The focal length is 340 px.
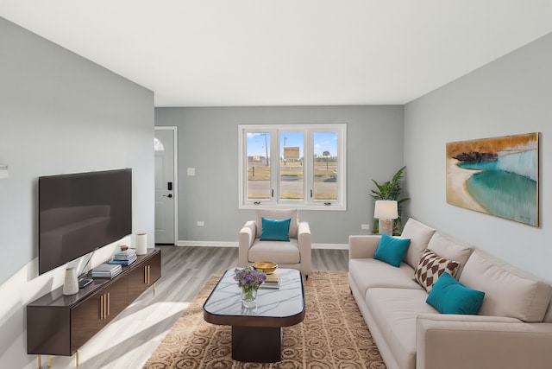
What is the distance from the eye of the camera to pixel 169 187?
20.8ft

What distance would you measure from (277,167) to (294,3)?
4193mm

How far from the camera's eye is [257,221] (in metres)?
5.17

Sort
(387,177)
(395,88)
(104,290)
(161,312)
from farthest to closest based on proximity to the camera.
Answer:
1. (387,177)
2. (395,88)
3. (161,312)
4. (104,290)

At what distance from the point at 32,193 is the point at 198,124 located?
3.79 meters

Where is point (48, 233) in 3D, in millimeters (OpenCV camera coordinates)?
(-1786, 386, 2703)

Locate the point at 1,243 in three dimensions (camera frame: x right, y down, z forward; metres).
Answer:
(-1.89, 0.40, 2.37)

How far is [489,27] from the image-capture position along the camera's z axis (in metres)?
2.51

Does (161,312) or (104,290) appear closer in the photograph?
(104,290)

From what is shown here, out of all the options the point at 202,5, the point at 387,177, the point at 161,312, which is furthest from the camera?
the point at 387,177

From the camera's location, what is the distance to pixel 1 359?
2352 millimetres

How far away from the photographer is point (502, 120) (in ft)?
10.5

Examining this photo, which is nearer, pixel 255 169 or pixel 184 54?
pixel 184 54

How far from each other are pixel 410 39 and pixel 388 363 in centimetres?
248

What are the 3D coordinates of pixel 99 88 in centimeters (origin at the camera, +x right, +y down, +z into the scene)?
(-182, -99, 355)

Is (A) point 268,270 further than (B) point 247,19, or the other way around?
(A) point 268,270

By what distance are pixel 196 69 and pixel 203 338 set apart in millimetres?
2671

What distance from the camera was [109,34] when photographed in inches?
106

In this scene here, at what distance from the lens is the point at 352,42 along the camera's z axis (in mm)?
2846

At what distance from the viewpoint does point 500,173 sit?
10.6 feet

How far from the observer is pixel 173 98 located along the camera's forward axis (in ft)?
17.5

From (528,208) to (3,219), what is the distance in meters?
3.99

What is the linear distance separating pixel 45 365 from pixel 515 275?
3.50m
